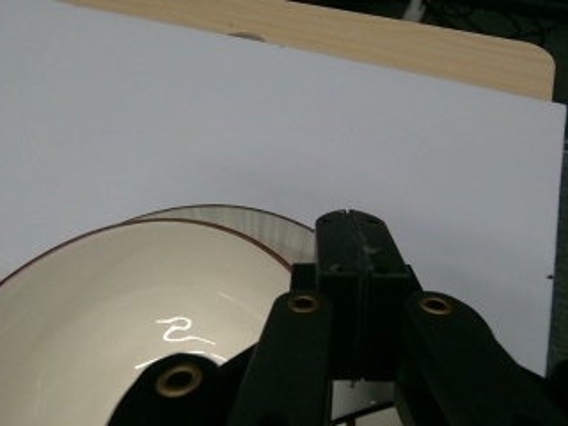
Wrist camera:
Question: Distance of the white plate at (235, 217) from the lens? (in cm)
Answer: 16.9 centimetres

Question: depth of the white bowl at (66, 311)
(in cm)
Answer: 12.5 centimetres

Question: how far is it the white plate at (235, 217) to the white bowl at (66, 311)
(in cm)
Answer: 7.1 centimetres

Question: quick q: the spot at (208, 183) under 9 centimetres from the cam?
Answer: no

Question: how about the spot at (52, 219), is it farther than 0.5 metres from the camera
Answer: no

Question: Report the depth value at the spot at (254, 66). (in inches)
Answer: 10.7 inches

